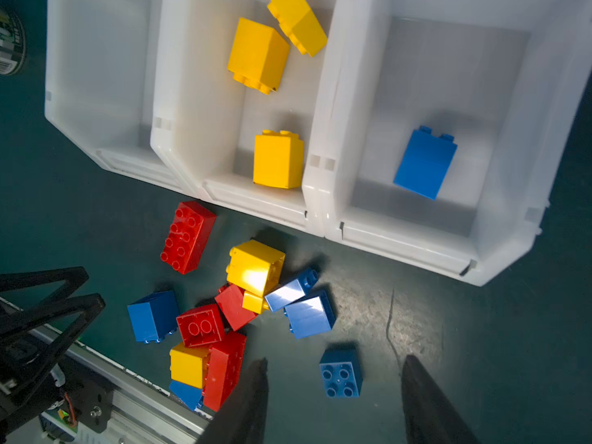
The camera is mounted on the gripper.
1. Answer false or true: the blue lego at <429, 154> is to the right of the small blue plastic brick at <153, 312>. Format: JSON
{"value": "true"}
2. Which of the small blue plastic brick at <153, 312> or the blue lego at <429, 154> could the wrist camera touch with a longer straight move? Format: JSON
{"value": "the small blue plastic brick"}
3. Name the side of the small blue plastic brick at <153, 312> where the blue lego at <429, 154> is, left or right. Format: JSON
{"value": "right"}
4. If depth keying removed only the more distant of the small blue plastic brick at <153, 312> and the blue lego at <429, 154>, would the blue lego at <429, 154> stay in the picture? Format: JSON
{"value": "yes"}
